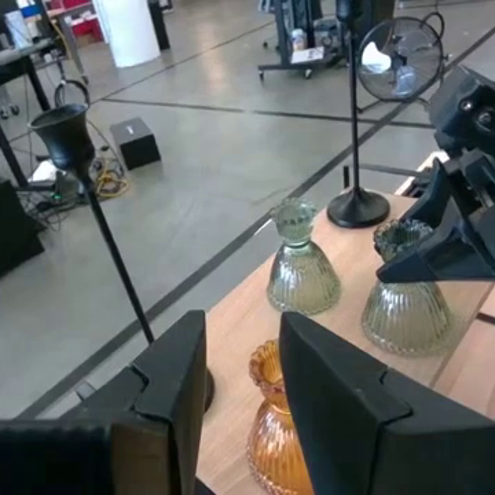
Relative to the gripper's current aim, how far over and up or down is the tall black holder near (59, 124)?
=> left by 80mm, then up by 40mm
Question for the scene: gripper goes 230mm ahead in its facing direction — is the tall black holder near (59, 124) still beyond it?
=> no
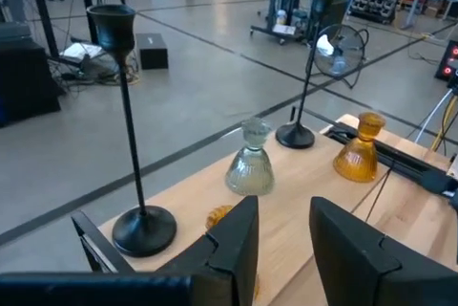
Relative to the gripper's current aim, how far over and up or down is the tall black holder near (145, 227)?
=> left by 130mm, then down by 128mm
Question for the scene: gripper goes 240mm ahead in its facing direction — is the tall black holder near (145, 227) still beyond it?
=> no
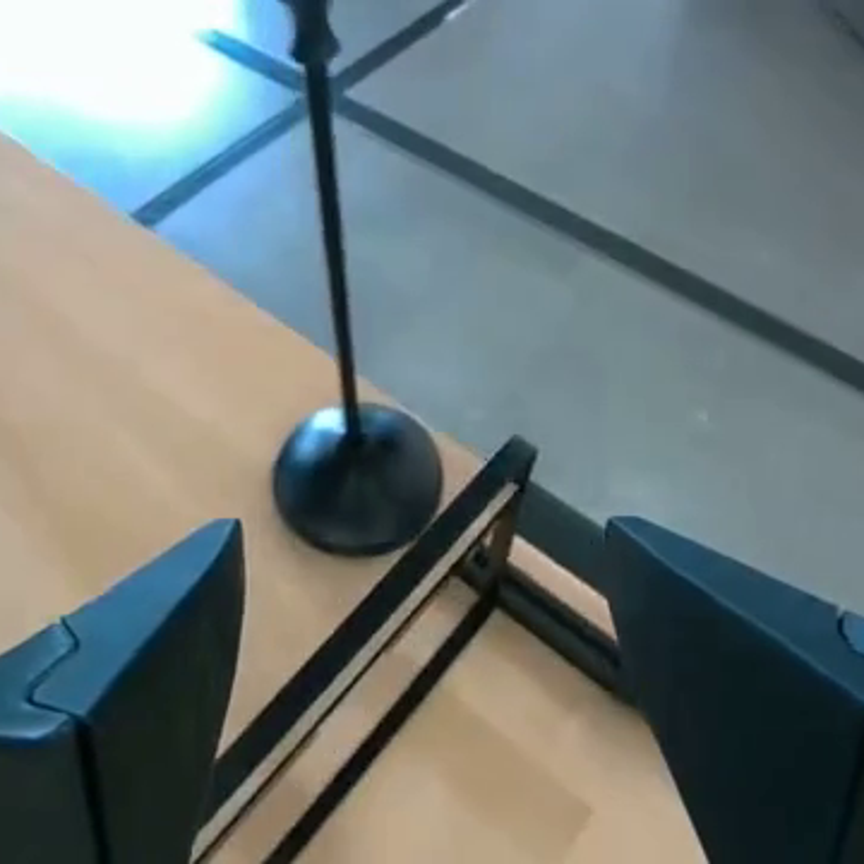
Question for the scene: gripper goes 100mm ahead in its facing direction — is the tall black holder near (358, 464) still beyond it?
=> yes
